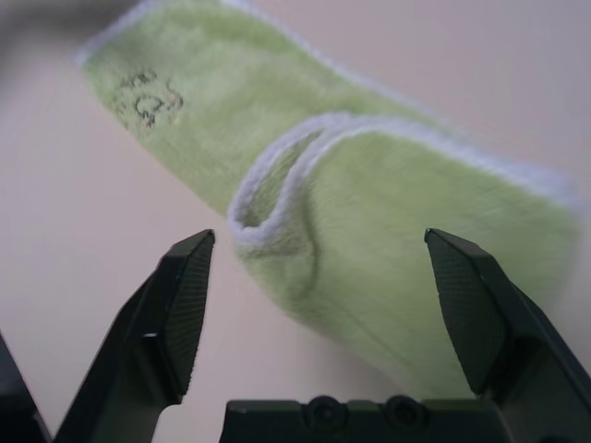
(1) Can you see whether pixel (114, 364) or pixel (46, 197) is farther from the camera?
Solution: Pixel (46, 197).
(2) Estimate the camera's range to pixel (560, 155). In cm, please.
Solution: 20.4 cm.
(3) How do pixel (59, 195) and pixel (583, 149) compare, which is closer to the camera?
Solution: Pixel (583, 149).
(4) Compute the depth of pixel (232, 181) in camera coordinates. In cm, please.
Solution: 23.3 cm.
(5) Tell me if pixel (218, 14) is beyond 40 cm from the camera. Answer yes or no.
Solution: No.
(6) How far does pixel (114, 364) sit from pixel (59, 195)? In cm, please.
Solution: 22.7 cm.
